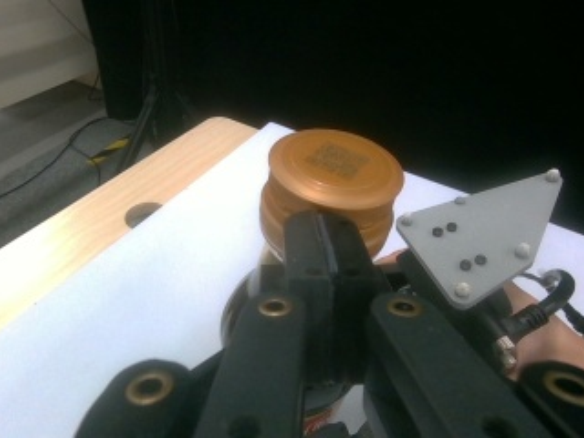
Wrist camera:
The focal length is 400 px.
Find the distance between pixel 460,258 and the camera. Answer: Pixel 460,258 sits about 6.7 inches away.
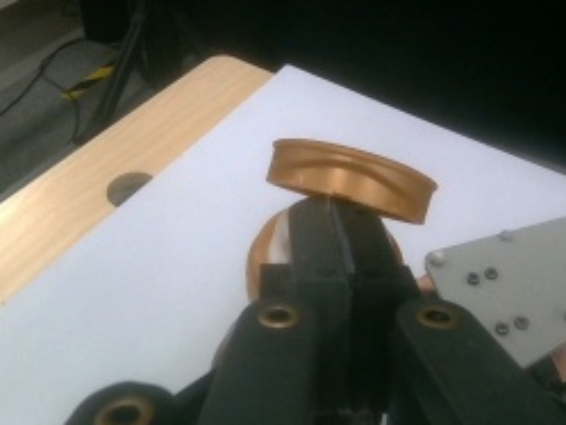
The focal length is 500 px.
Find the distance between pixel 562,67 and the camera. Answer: Pixel 562,67 sits about 30.1 inches away.
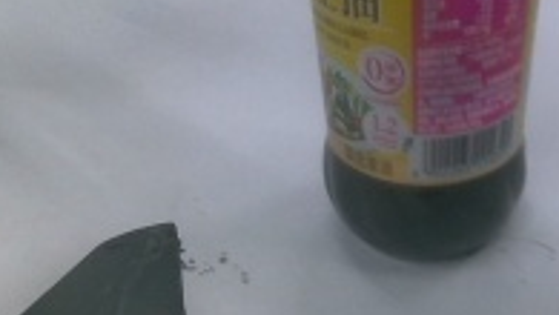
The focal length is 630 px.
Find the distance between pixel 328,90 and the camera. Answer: Pixel 328,90 sits about 6.9 inches away.
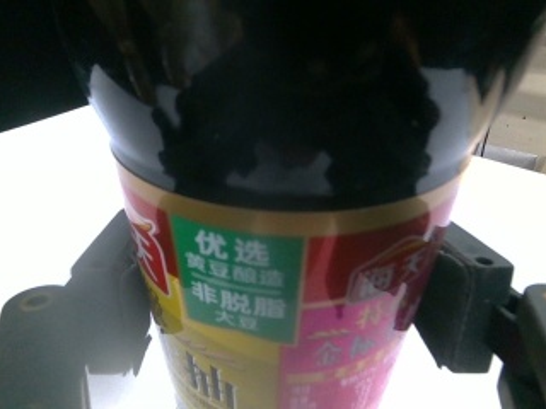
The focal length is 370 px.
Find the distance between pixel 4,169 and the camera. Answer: Pixel 4,169 sits about 11.9 inches away.
